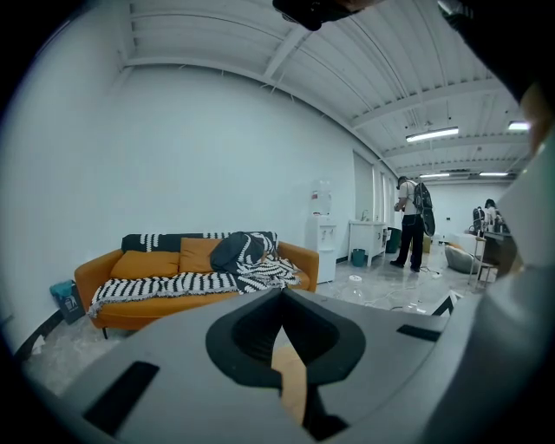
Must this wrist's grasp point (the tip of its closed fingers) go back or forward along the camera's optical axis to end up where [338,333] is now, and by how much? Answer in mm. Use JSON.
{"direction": "back", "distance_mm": 48}

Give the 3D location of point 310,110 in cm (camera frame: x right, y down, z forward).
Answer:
(51.3, -195.6, 183.8)

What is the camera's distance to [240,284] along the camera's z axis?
2.587 feet

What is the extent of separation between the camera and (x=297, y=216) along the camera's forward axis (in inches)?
67.76

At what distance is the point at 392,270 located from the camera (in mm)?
1773

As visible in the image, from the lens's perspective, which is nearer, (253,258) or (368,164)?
(253,258)

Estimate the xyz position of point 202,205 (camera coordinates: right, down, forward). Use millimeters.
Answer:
(-764, -167, 1171)

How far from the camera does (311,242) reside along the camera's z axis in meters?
1.60

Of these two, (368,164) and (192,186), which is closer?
(192,186)

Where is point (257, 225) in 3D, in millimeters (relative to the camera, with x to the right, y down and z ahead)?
(-252, 34, 1461)

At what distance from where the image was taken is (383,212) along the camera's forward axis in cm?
371.9

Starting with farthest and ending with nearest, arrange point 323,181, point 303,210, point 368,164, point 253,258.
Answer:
point 368,164 > point 303,210 > point 323,181 > point 253,258

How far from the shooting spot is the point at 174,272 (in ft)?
2.48

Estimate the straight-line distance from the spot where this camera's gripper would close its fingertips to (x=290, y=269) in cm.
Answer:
100.8

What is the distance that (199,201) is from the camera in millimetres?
1154

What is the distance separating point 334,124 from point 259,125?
1.71 metres

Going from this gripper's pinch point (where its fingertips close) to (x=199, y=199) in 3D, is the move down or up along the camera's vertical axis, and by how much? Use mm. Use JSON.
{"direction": "up", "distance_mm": 279}

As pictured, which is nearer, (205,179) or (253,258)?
(253,258)

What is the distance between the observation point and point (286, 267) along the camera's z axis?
1.09 metres

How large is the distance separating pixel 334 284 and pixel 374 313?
1.68 m

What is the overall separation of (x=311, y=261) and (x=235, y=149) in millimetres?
1382

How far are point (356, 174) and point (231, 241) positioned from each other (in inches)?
118.69

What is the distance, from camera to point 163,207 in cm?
98.4

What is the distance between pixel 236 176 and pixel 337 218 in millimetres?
1754

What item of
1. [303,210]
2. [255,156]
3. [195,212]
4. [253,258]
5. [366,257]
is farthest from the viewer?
[366,257]

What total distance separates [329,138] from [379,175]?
240.9cm

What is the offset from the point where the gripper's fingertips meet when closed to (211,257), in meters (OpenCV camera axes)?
(-0.558, 0.226, 0.844)
